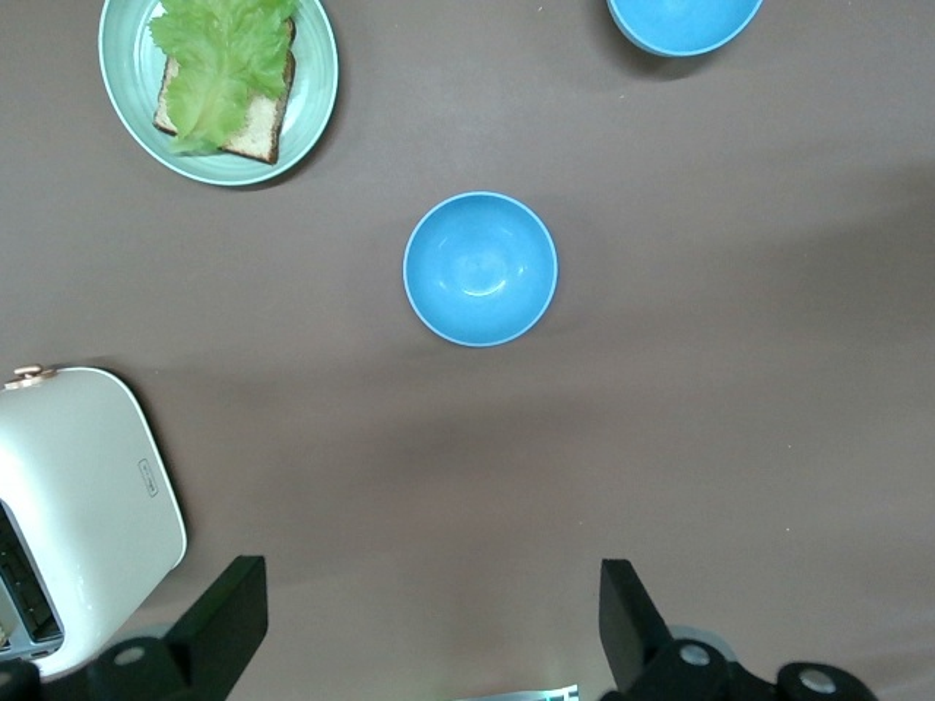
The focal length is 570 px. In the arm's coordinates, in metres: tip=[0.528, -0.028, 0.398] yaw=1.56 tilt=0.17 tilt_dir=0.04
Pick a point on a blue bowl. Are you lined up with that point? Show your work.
Blue bowl: at (478, 262)
Spot straight below the gripper: (456, 319)
Offset right in the picture ~ 0.021 m
Offset up in the picture ~ 0.051 m
Picture right, in the arm's axes = (cos(yaw), sin(yaw)) = (cos(1.56), sin(1.56)) = (0.011, 1.000)
Picture up, in the arm's axes = (-sin(yaw), cos(yaw)) = (-1.000, 0.011)
Move = offset right * picture right + offset up * picture up = 0.021 * (0.011, 1.000) + 0.051 * (-1.000, 0.011) = (-0.051, 0.022) m
New position = tip + move = (0.528, -0.028) + (-0.051, 0.022) = (0.477, -0.006) m
Distance to move = sqrt((-0.051)**2 + 0.022**2) = 0.056 m
Lined up (within 0.02 m)? 0.056 >= 0.02, so no
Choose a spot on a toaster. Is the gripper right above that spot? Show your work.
Toaster: at (92, 526)
Spot straight below the gripper: (456, 319)
Offset right in the picture ~ -0.309 m
Offset up in the picture ~ -0.149 m
Picture right, in the arm's axes = (cos(yaw), sin(yaw)) = (cos(1.56), sin(1.56)) = (0.011, 1.000)
Picture up, in the arm's axes = (-sin(yaw), cos(yaw)) = (-1.000, 0.011)
Move = offset right * picture right + offset up * picture up = -0.309 * (0.011, 1.000) + (-0.149) * (-1.000, 0.011) = (0.146, -0.311) m
New position = tip + move = (0.528, -0.028) + (0.146, -0.311) = (0.674, -0.339) m
Distance to move = sqrt(0.146**2 + (-0.311)**2) = 0.344 m
Lined up (within 0.02 m)? 0.344 >= 0.02, so no
